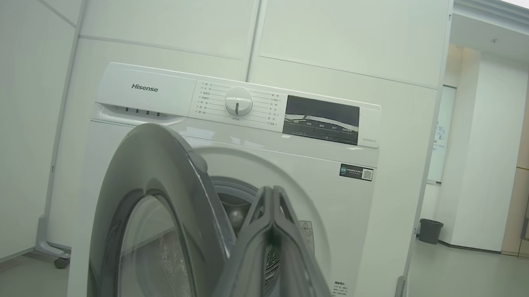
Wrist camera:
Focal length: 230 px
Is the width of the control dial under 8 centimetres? Yes
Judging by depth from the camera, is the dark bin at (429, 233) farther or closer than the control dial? Farther
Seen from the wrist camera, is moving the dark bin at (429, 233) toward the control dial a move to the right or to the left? Left
